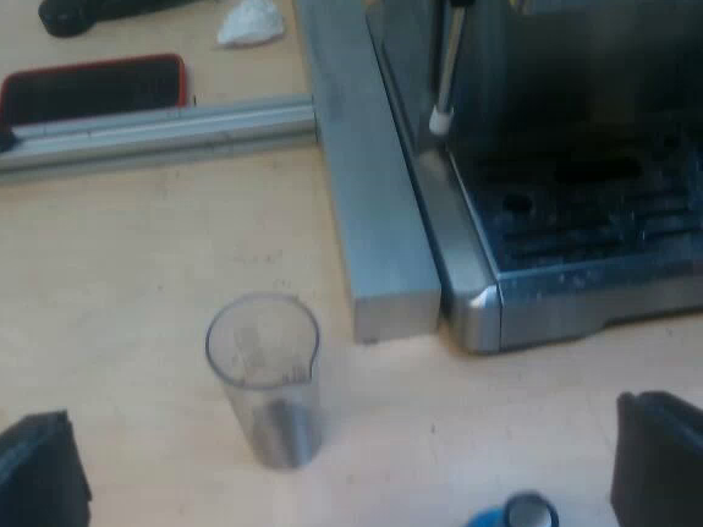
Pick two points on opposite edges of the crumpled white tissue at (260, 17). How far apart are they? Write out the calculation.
Real span ≈ 5.0 cm
Endpoints: (223, 22), (282, 15)
Apparent span = √((282 - 223)² + (22 - 15)²) = 59 px
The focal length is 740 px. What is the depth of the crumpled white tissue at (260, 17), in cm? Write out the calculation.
Distance = focal length · real span / apparent span = 740 · 5.0 / 59 = 62.7 cm
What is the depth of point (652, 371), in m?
0.443
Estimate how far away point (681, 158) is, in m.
0.465
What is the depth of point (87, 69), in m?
0.607
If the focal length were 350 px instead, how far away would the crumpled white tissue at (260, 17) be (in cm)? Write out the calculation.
Distance = focal length · real span / apparent span = 350 · 5.0 / 59 = 29.7 cm
